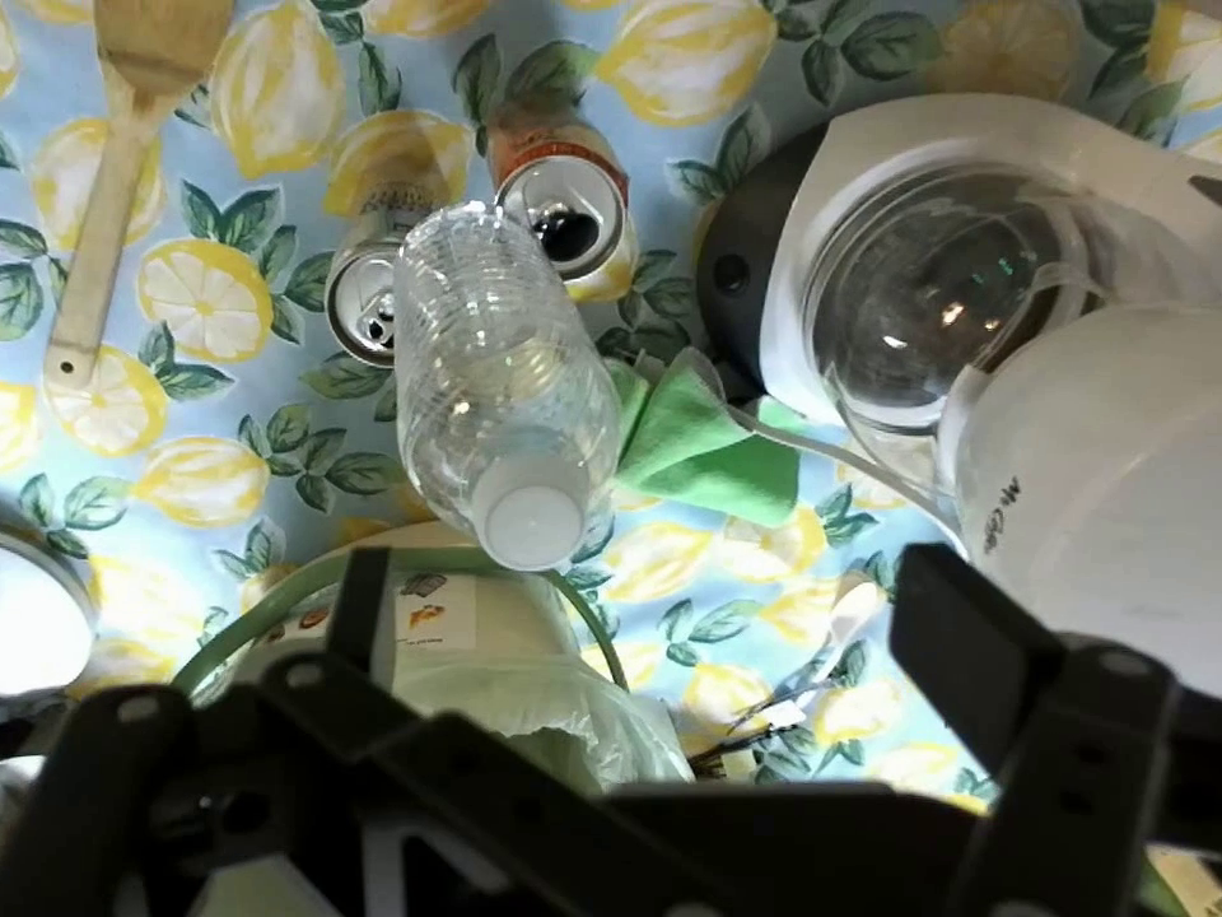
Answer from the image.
1. How wide is the white cap located at (x=527, y=504) from the gripper's point of view?
1.1 in
2. How far from the camera would you say the white cap located at (x=527, y=504) is?
8.6 in
3. Estimate the camera's range to the bottle located at (x=511, y=412).
9.4 in
